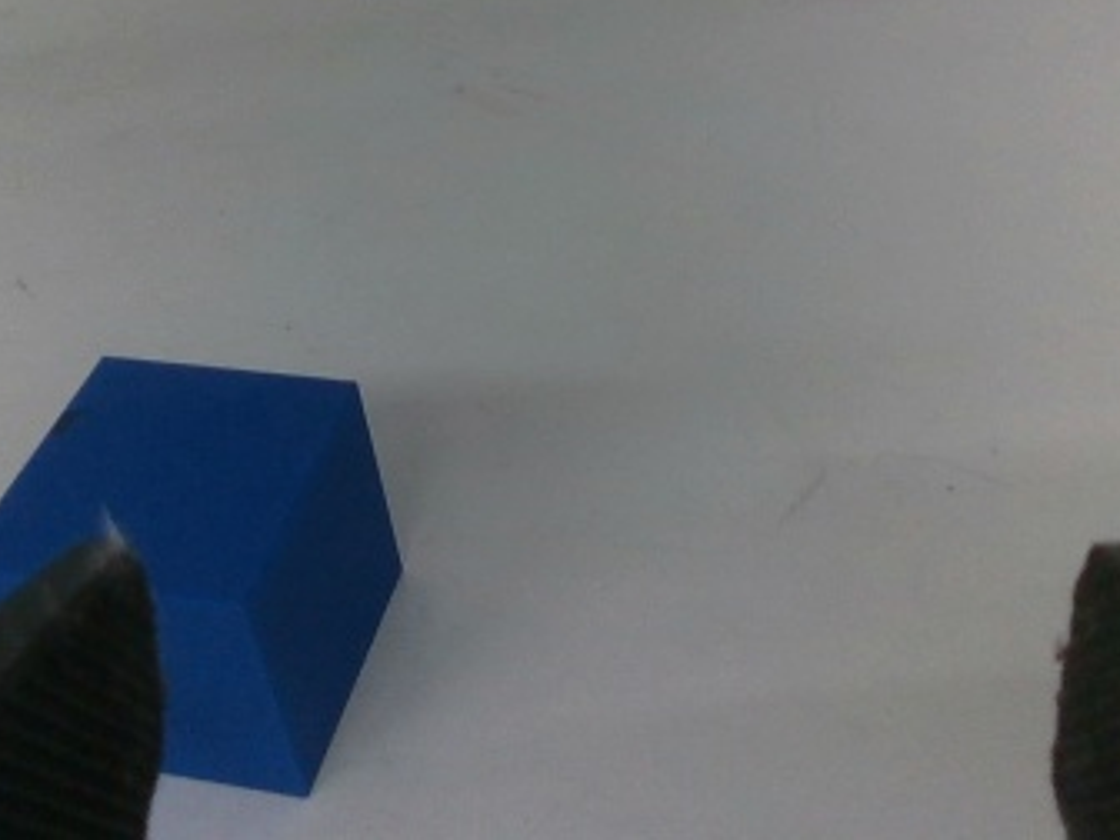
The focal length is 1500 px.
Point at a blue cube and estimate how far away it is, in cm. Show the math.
Location: (205, 458)
Opposite edges: (19, 476), (375, 627)
Size in pixels = √((375 − 19)² + (627 − 476)²) = 387 px
Real size ≈ 6.8 cm
Depth = focal length × real size / size in pixels = 1500 × 6.8 / 387 = 26.4 cm
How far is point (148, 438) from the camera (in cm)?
25.0
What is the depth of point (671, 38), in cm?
43.3
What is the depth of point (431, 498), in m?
0.301
